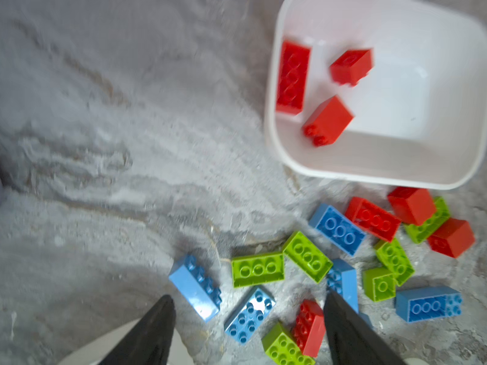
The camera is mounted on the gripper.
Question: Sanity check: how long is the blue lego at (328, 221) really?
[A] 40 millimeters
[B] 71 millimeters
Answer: B

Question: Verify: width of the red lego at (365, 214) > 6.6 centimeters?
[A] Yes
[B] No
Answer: B

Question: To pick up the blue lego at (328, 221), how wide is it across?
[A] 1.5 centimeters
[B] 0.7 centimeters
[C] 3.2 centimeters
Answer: C

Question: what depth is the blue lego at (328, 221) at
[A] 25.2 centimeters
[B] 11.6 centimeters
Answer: A

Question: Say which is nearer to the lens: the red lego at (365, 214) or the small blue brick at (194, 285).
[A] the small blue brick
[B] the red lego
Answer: A

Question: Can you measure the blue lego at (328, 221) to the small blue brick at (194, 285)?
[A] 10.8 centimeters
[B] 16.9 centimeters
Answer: B

